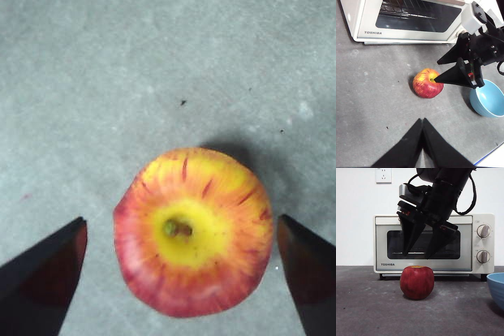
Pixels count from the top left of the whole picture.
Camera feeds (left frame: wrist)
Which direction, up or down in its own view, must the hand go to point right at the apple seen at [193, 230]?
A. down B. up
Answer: A.
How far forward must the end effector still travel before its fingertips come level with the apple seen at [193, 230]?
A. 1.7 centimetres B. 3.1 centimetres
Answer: A.
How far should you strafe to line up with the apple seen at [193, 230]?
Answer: Right: 0.4 centimetres.
